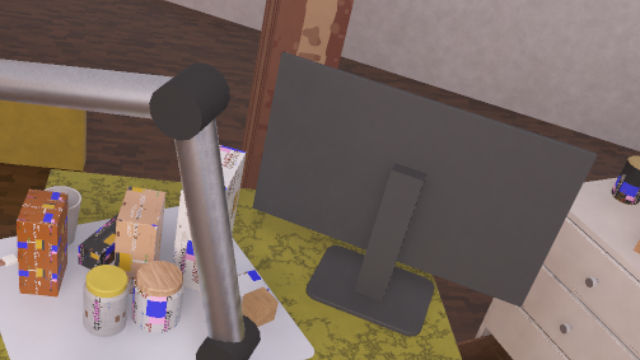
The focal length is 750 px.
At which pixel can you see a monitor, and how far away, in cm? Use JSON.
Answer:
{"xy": [410, 192], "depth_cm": 124.8}

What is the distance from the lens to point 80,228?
4.542 ft

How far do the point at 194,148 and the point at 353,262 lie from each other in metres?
0.690

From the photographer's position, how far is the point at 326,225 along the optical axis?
4.483 ft

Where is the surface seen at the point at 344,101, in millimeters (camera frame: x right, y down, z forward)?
(39, -128, 1236)

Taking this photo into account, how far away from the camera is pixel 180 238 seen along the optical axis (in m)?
1.256

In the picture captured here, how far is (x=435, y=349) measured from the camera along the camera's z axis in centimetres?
131.7

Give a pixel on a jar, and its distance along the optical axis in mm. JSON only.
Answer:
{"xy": [158, 297], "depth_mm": 1162}

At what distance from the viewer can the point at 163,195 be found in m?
1.262

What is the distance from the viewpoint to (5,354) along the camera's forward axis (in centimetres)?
111.2

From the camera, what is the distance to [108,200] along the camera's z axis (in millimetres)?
1473

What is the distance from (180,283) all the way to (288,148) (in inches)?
12.01

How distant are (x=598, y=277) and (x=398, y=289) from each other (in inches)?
26.61

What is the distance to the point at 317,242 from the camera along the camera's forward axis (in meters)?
1.499

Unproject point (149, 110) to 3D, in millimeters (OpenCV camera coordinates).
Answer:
(-185, -76, 814)

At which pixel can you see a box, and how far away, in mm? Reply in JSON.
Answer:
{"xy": [139, 230], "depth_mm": 1195}

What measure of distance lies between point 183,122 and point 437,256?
2.172ft
